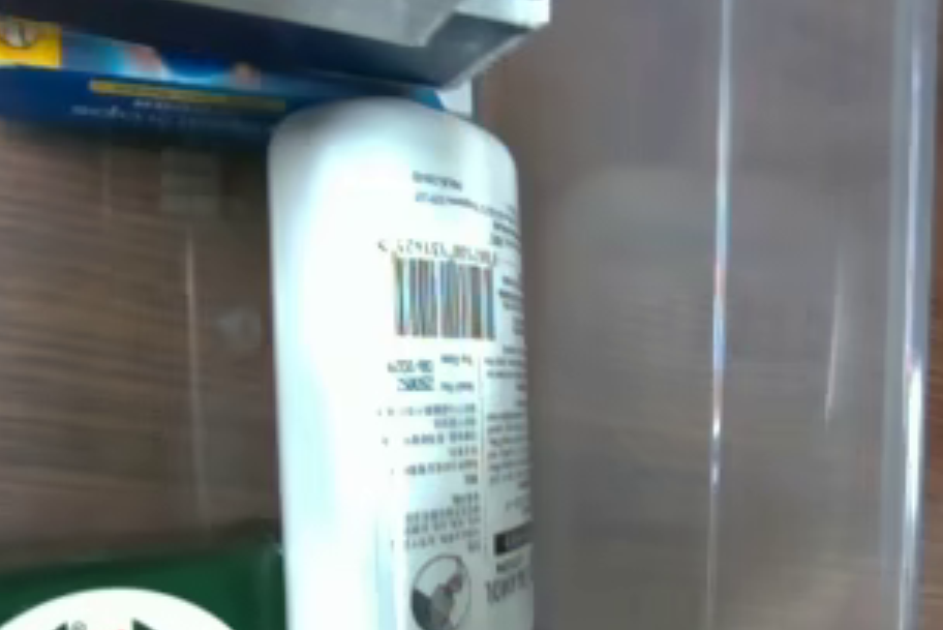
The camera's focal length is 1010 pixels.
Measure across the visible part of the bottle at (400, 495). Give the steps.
True span ≈ 4.2 cm
Edge pixels: (284, 500), (529, 491)
Apparent span = sqrt((529 - 284)^2 + (500 - 491)^2) = 245 px
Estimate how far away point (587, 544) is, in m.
0.230
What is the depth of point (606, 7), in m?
0.228
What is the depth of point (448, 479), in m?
0.158
